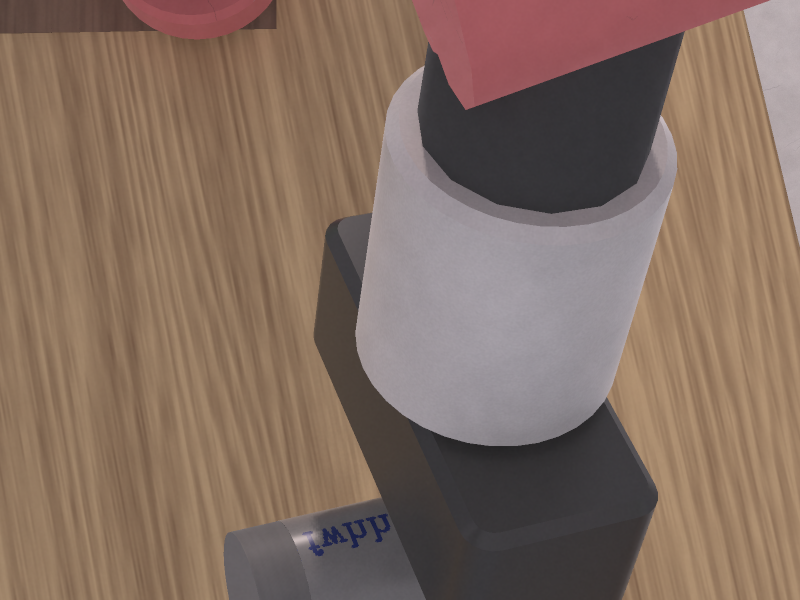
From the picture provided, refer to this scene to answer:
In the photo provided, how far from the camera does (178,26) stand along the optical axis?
956mm

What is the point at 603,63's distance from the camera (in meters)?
0.390

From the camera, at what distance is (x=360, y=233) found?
52.3cm

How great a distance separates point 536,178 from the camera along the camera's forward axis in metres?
0.414

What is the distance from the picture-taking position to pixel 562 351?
17.63 inches

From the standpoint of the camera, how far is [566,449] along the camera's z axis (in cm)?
47.7

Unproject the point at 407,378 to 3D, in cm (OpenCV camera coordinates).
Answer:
(0.2, 2.0, 46.5)

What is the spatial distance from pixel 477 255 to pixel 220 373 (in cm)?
54.8

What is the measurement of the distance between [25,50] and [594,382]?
59.2 cm

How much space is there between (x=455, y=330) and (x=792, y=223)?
0.564 m

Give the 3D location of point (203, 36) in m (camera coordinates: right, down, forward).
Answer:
(-0.104, -0.140, 0.973)

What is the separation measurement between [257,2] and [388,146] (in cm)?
54.3

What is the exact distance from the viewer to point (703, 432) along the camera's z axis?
0.955 meters

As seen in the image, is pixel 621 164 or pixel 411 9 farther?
pixel 411 9

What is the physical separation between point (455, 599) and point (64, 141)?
559mm

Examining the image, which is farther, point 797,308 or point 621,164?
point 797,308

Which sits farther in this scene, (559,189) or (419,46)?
(419,46)

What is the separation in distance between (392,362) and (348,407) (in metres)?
0.069

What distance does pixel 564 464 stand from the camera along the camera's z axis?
1.555ft

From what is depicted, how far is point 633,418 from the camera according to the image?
95.6cm

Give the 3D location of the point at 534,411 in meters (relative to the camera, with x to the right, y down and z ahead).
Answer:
(0.034, 0.028, 0.463)
